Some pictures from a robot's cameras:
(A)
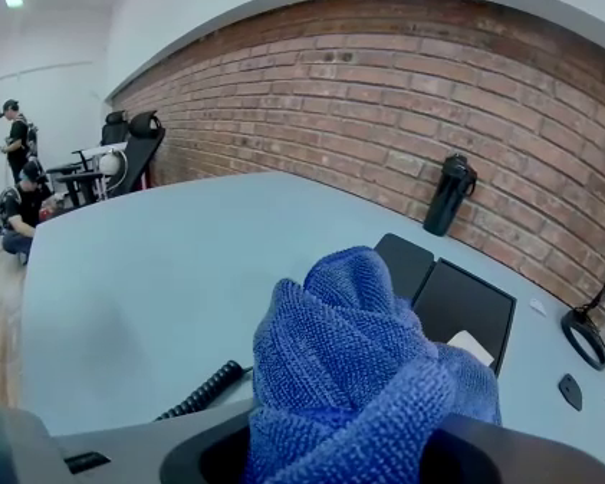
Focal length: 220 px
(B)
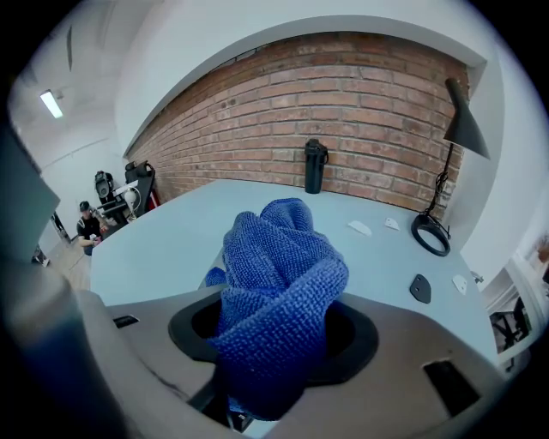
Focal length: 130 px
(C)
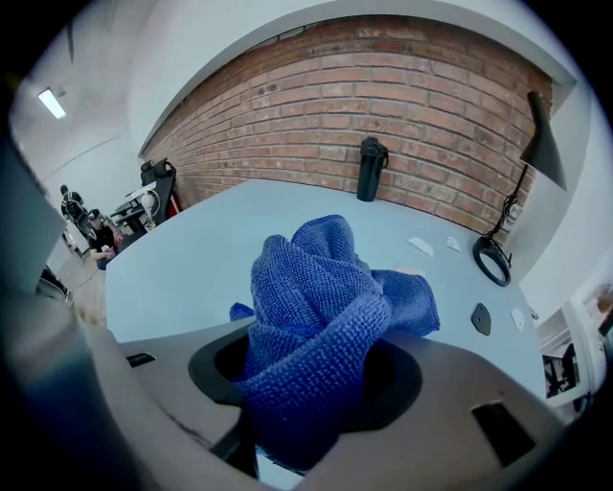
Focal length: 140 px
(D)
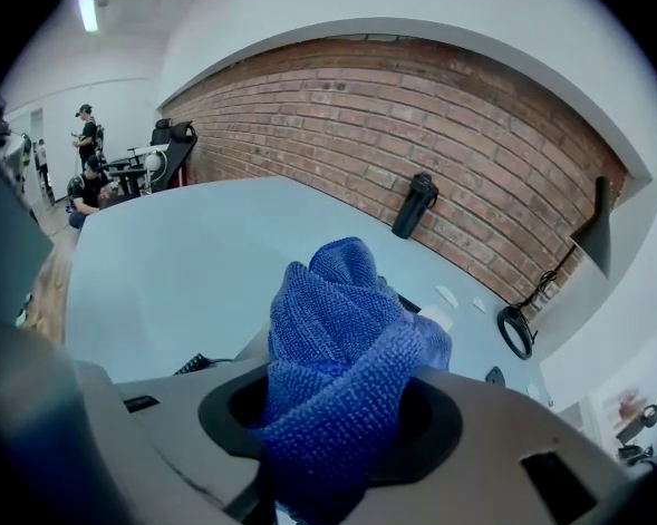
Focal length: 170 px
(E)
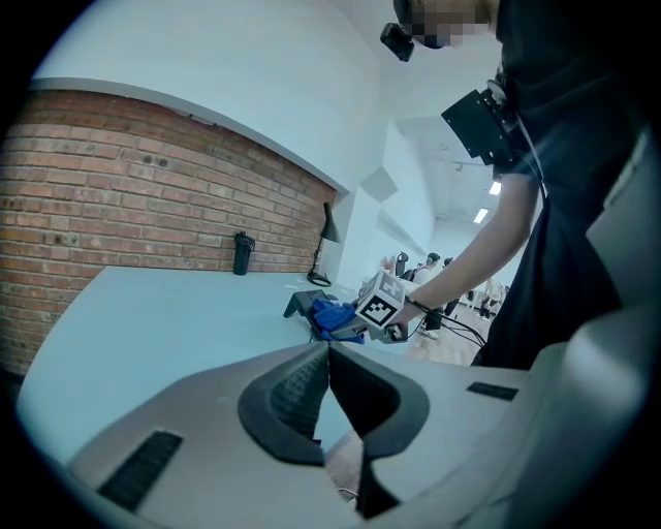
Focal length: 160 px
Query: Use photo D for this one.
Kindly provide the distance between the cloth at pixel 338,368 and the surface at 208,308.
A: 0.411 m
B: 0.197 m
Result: B
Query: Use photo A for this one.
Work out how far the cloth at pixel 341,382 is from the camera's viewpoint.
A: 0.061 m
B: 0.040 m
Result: A
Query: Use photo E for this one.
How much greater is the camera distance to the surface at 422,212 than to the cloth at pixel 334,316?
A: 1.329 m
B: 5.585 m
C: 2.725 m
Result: C
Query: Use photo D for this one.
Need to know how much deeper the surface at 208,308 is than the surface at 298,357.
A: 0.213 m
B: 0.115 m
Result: B
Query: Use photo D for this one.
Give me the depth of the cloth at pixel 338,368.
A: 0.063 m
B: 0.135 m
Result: A
